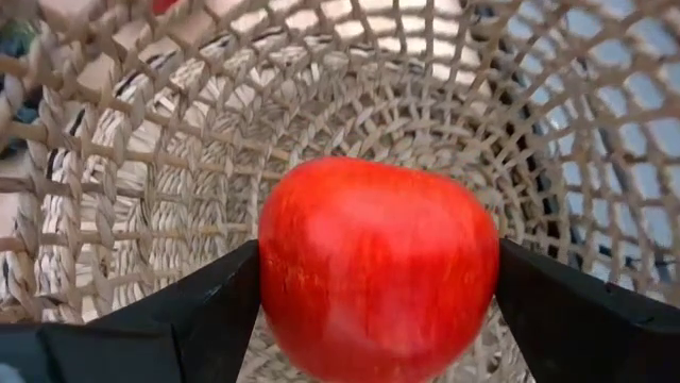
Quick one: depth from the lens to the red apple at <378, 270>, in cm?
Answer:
8.1
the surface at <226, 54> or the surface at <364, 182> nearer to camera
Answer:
surface at <364, 182>
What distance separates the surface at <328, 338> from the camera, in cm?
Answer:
8.3
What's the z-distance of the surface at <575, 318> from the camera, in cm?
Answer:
7.0
